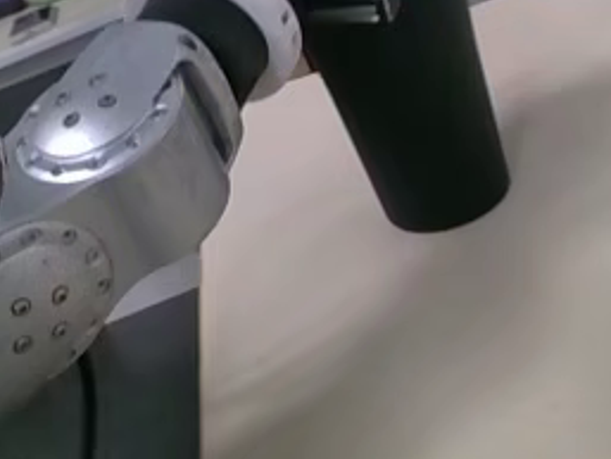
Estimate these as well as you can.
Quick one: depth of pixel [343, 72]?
38.4 centimetres
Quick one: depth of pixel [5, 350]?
25.7 centimetres
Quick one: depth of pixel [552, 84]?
49.4 centimetres
